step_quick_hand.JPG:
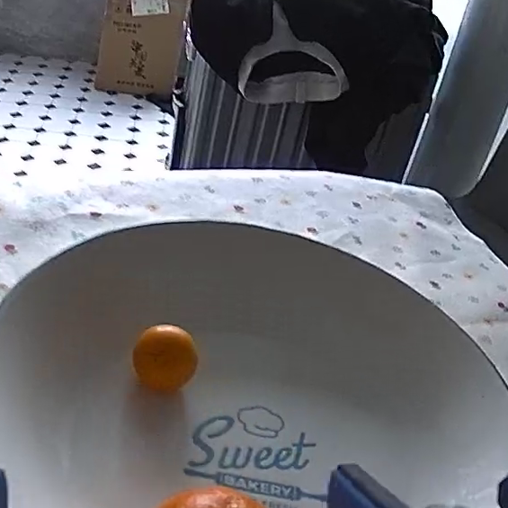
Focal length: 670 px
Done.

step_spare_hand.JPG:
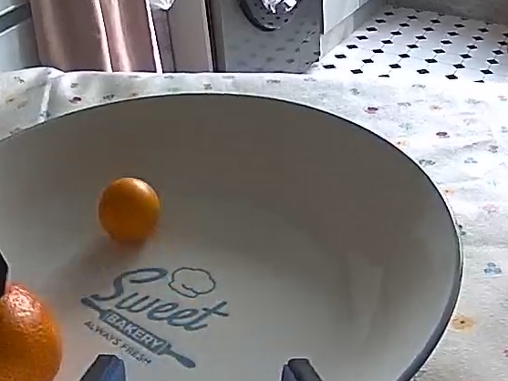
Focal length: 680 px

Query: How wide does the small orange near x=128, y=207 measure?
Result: 1.0 inches
